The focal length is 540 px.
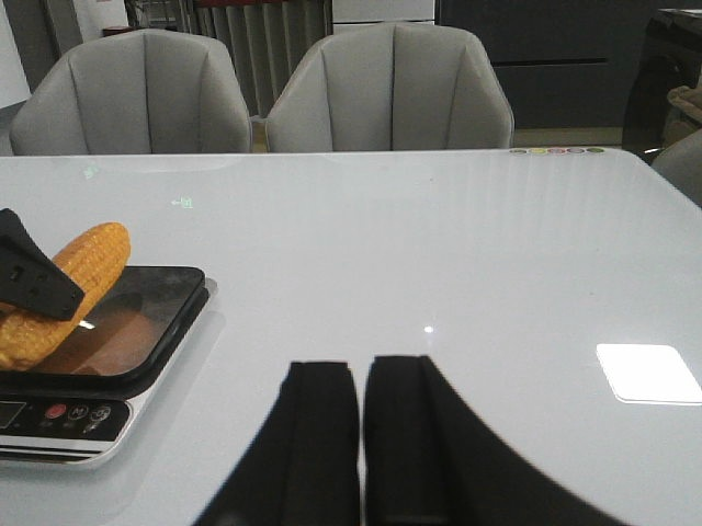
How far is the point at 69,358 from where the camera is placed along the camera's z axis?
0.358 meters

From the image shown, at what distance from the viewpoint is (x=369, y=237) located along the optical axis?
59.1cm

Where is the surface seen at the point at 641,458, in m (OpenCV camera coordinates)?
(0.169, 0.120, 0.314)

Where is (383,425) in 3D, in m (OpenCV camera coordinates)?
(0.006, 0.029, 0.091)

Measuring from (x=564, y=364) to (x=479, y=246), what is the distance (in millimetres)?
191

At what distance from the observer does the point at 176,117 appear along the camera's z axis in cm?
115.6

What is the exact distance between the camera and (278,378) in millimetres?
388

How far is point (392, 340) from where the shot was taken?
0.424m

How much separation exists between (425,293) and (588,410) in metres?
0.171

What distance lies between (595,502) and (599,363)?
123 mm

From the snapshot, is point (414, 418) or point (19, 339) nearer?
point (414, 418)

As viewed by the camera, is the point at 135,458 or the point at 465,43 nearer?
the point at 135,458

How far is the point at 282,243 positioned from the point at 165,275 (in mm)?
161

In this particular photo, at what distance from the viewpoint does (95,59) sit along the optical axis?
1.137m

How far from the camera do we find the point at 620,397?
359 millimetres

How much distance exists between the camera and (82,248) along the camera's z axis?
0.391 metres

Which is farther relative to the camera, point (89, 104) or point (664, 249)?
point (89, 104)

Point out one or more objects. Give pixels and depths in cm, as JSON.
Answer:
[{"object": "scale", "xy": [154, 318], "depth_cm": 39.3}]
